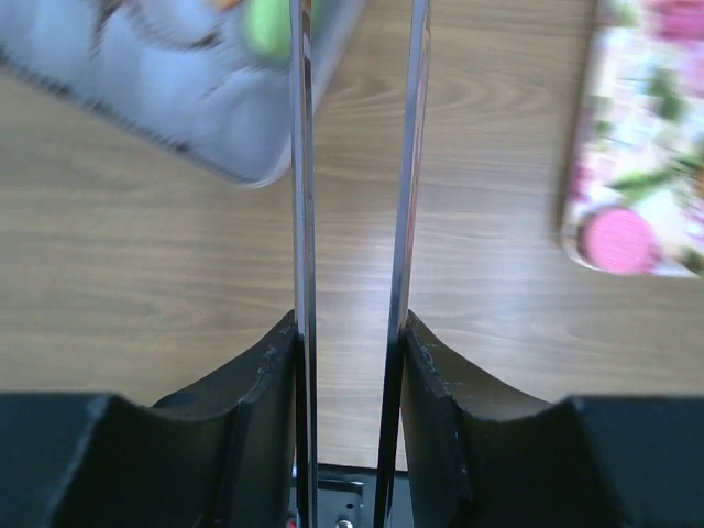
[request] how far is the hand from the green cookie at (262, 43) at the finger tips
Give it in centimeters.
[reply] About 18.4cm
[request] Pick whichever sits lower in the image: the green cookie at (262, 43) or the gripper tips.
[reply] The gripper tips
